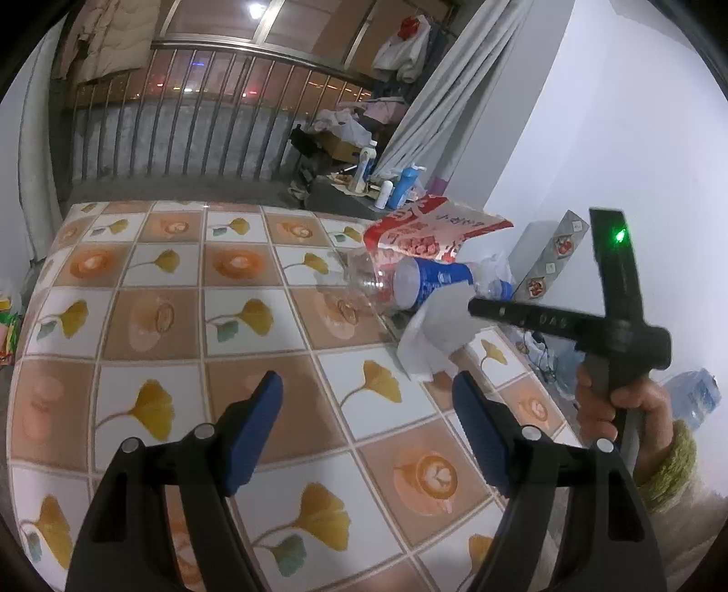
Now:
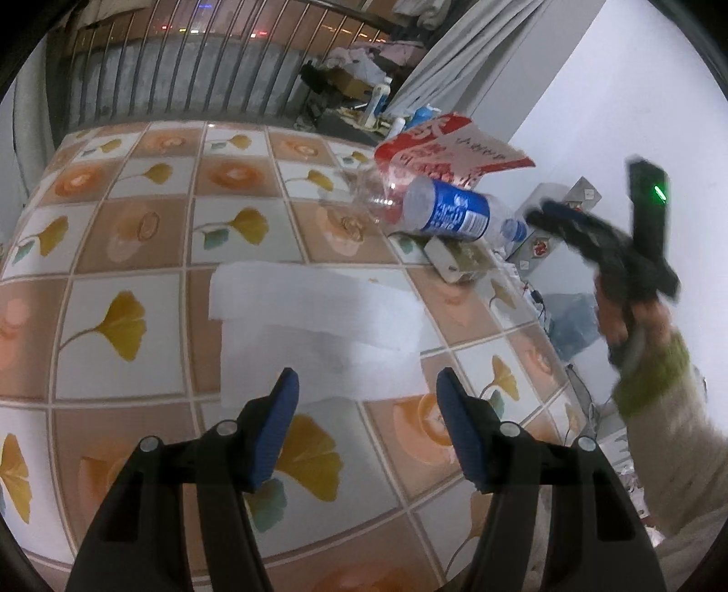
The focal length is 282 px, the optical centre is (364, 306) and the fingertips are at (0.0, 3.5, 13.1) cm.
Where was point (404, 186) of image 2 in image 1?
[393, 266]
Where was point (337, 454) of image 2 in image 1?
[346, 512]
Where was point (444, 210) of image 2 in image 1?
[429, 288]
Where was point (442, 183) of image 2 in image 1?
[426, 260]
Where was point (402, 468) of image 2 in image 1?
[404, 521]
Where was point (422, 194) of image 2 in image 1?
[408, 276]
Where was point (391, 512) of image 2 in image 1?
[396, 557]
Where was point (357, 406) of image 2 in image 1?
[361, 473]
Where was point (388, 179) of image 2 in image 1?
[377, 261]
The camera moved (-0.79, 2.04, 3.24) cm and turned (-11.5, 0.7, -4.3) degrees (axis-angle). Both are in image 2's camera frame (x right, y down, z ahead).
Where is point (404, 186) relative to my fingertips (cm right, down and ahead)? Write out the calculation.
Same point in image 1: (393, 266)
Lens distortion: too large to triangulate
Depth by eye: about 28.3 cm
Right of the camera: about 4.4 cm
Down from the camera: about -12.9 cm
From the fingertips = (right, down, depth) - fingertips = (4.4, -12.9, 28.3) - (0.0, 3.5, 13.1) = (4.4, -16.4, 15.2) cm
Would the fingertips close on that exact spot? no
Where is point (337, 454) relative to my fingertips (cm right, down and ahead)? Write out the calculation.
Same point in image 1: (346, 512)
Lens distortion: too large to triangulate
Depth by eye: about 14.5 cm
Right of the camera: about -1.5 cm
Down from the camera: about 8.5 cm
From the fingertips = (right, down, depth) - fingertips = (-1.5, 8.5, 14.5) - (0.0, 3.5, 13.1) = (-1.5, 5.0, 1.4) cm
Would the fingertips close on that exact spot? no
